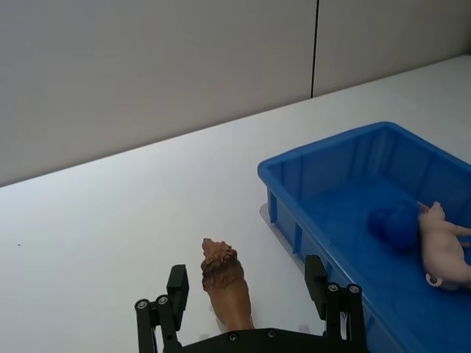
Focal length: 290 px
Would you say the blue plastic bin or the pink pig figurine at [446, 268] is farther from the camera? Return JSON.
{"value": "blue plastic bin"}
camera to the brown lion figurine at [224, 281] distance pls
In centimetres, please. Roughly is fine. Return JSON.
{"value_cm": 21}
